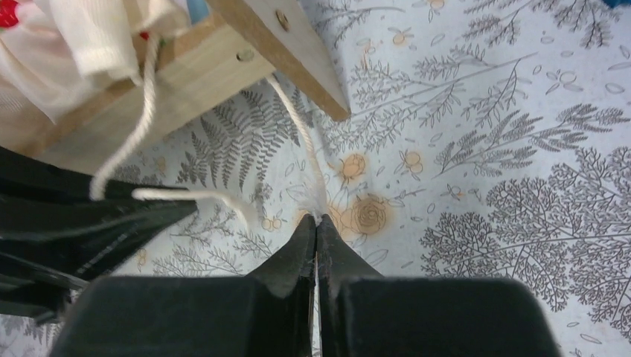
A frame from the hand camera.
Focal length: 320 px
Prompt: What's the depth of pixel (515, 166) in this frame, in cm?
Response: Roughly 20.4 cm from the viewpoint.

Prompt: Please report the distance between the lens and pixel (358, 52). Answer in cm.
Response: It's 26.4 cm away.

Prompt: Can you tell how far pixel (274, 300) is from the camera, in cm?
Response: Somewhere near 4.1 cm.

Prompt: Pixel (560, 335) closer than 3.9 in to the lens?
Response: no

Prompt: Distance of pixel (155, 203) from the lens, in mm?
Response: Depth: 204 mm.

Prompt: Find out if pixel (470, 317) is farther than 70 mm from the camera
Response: no

